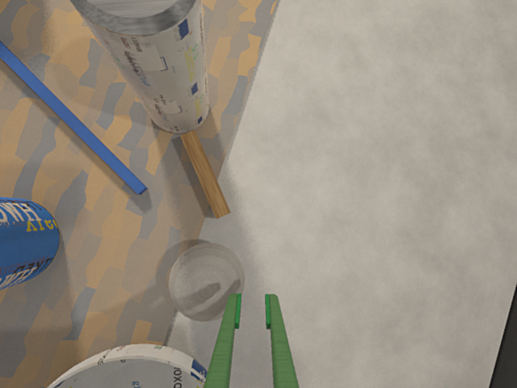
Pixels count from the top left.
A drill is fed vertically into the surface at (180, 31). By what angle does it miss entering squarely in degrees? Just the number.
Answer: 90
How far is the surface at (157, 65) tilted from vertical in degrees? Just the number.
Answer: 0
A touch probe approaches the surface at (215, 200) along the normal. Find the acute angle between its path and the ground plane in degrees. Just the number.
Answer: 90
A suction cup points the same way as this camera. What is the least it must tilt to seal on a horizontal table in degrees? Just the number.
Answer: 10
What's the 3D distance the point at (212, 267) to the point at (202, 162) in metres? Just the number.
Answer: 0.083
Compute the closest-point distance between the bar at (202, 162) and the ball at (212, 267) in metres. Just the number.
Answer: 0.019
